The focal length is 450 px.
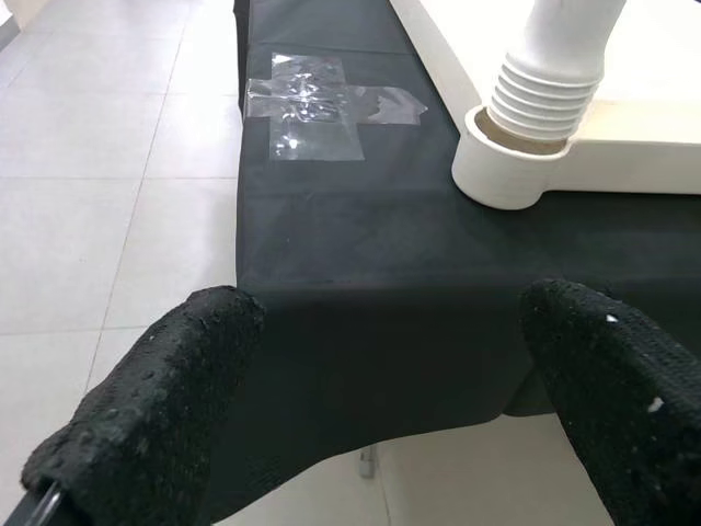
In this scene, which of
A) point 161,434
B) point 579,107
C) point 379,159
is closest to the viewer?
point 161,434

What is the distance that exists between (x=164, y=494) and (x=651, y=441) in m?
0.068

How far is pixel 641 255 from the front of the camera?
0.783 feet

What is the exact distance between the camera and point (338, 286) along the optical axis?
20.8 centimetres

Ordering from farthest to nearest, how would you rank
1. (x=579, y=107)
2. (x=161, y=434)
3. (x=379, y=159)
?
(x=379, y=159) → (x=579, y=107) → (x=161, y=434)

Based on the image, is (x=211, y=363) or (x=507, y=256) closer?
(x=211, y=363)

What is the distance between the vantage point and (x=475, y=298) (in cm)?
21.7

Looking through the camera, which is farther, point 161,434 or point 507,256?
point 507,256

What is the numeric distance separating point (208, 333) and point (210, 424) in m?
0.015

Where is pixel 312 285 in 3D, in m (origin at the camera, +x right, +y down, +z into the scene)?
(-0.019, 0.011, 0.206)

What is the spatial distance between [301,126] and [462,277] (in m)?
0.151

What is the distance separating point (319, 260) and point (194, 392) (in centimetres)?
15.0

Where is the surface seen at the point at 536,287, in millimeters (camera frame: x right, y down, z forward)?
(40, 6, 99)

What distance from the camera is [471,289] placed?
21.6 centimetres

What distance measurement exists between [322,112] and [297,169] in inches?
2.73

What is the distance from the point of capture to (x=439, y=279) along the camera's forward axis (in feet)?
0.709

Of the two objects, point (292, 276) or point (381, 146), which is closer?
point (292, 276)

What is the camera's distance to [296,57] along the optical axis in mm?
366

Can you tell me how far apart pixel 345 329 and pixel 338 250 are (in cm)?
3.9

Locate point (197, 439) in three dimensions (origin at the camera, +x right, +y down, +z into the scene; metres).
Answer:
(-0.025, 0.028, 0.069)

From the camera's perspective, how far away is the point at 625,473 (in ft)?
0.220

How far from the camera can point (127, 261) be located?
3.610ft

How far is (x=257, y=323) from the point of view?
0.100 meters
